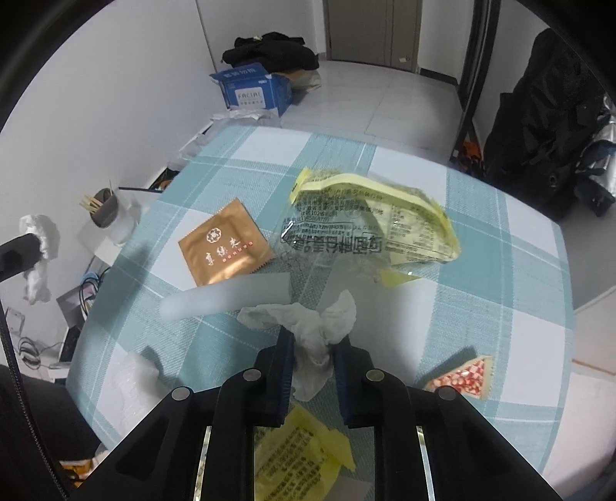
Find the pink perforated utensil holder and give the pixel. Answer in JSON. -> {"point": null}
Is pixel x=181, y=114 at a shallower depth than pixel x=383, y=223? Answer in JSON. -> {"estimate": false}
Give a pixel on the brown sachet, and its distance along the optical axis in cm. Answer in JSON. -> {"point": [223, 243], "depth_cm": 17.0}
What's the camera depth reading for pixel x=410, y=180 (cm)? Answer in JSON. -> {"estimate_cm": 19.3}
